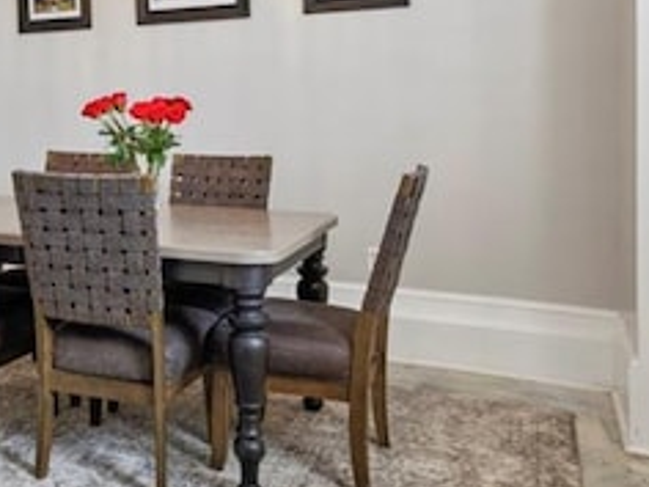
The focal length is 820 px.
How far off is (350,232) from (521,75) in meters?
1.03

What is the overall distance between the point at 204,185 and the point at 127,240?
1.32 m

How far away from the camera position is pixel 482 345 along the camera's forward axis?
3.97m

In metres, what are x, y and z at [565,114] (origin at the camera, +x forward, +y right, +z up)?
(3.75, 0.97, 0.57)

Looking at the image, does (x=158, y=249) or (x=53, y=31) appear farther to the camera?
(x=53, y=31)

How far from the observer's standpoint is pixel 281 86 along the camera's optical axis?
404cm

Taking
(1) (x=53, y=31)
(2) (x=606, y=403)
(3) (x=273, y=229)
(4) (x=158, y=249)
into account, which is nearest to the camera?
(4) (x=158, y=249)

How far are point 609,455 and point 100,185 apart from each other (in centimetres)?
195

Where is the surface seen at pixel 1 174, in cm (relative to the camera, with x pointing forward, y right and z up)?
(448, -187, 38)

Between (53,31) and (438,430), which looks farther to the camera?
(53,31)

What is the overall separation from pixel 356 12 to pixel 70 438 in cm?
230

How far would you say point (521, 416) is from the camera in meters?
3.41

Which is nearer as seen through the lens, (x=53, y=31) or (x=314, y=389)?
(x=314, y=389)

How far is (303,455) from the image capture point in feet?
9.45

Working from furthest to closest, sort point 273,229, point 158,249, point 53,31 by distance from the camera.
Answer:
point 53,31
point 273,229
point 158,249

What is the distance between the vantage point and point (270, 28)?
13.2 feet

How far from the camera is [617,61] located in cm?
365

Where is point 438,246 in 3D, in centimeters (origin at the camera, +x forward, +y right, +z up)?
(397, 47, 1)

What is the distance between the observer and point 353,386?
2519mm

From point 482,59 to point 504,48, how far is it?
0.32ft

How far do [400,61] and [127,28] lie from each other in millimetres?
1443

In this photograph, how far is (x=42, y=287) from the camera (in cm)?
239

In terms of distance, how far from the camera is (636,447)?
125 inches
